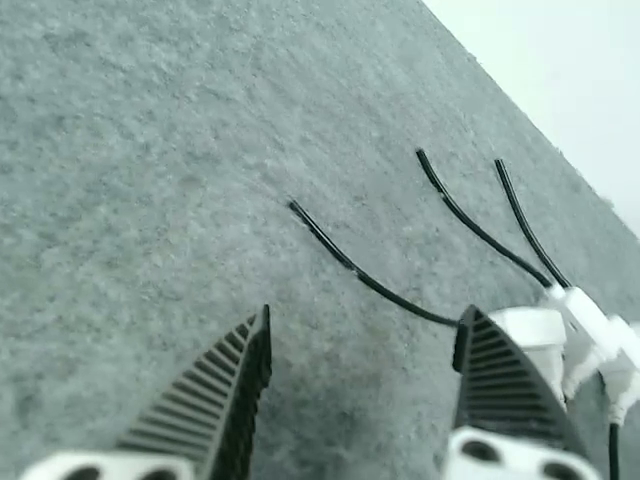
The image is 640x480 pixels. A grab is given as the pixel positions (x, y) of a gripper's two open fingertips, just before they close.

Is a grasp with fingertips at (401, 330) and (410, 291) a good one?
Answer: Yes

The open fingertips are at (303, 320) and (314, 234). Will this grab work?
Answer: No

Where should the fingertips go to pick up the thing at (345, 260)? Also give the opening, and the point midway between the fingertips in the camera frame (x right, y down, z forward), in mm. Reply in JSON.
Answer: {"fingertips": [[366, 310], [380, 269]], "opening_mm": 27, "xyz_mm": [28, 25, 230]}

